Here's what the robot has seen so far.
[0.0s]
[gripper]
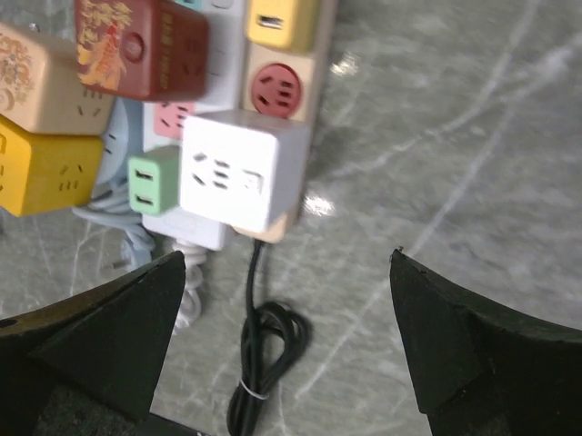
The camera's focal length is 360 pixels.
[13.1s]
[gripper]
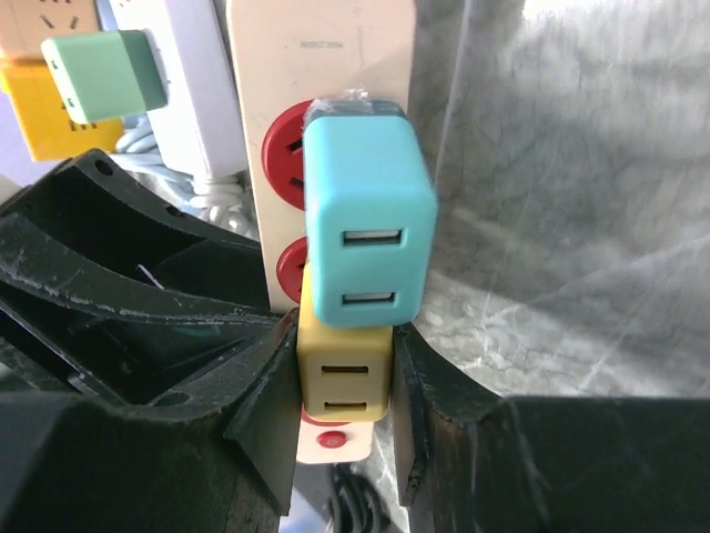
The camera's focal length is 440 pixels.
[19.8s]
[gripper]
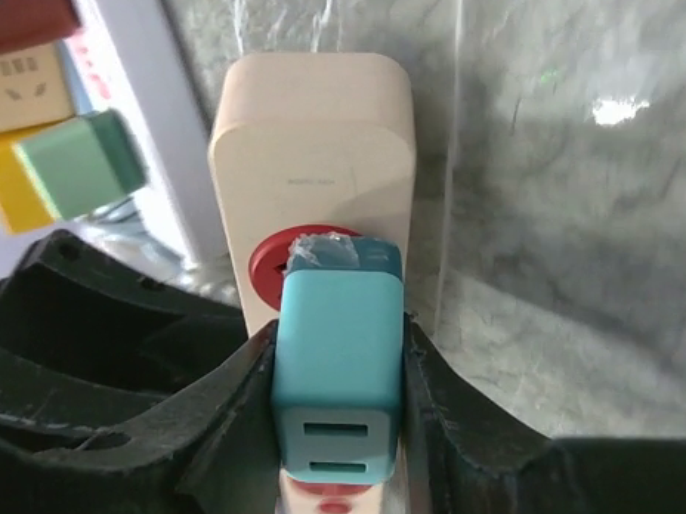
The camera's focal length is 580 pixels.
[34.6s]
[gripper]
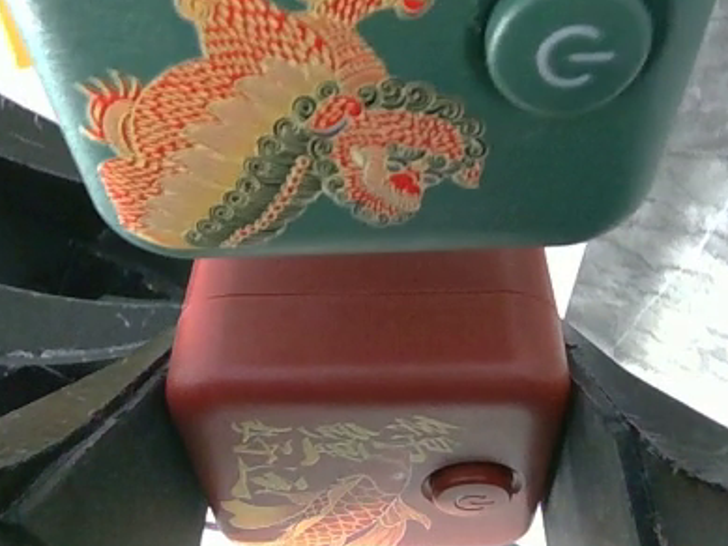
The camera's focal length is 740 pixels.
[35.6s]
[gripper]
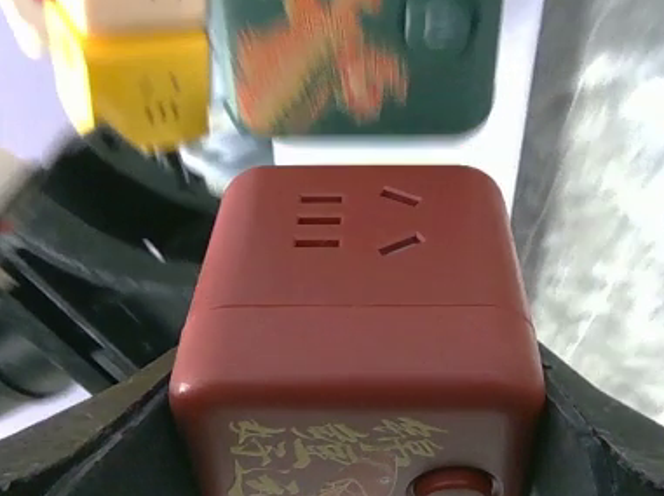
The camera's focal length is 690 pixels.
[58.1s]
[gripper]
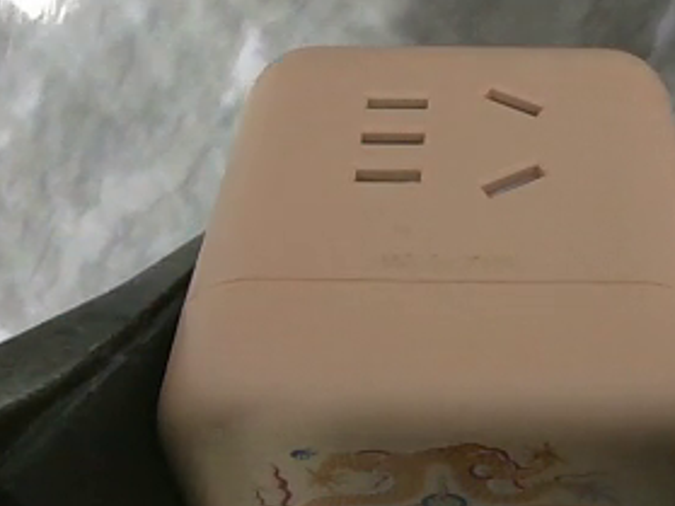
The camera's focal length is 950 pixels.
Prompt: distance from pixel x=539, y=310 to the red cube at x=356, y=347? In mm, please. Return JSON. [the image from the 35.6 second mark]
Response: {"answer_mm": 175}

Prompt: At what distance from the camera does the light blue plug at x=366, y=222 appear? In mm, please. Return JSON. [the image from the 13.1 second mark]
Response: {"answer_mm": 86}

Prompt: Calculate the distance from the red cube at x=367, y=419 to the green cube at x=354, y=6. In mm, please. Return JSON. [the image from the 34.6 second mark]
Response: {"answer_mm": 60}

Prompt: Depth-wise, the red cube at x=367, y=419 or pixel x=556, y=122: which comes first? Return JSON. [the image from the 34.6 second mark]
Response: {"answer": "pixel x=556, y=122"}

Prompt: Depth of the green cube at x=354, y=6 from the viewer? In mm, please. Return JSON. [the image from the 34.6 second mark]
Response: {"answer_mm": 59}

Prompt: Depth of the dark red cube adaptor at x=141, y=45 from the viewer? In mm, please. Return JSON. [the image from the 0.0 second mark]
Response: {"answer_mm": 192}

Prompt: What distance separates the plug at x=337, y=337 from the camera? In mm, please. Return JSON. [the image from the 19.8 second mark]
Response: {"answer_mm": 120}

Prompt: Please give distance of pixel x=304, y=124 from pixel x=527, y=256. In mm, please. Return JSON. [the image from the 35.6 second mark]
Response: {"answer_mm": 135}

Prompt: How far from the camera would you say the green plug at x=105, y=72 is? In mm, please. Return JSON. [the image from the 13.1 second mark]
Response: {"answer_mm": 222}

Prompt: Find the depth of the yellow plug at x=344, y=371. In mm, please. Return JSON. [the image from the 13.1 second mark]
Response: {"answer_mm": 120}

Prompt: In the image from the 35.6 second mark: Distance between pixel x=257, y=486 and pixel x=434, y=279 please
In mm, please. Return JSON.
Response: {"answer_mm": 44}

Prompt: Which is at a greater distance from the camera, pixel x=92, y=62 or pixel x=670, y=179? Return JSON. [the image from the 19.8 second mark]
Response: {"answer": "pixel x=92, y=62"}

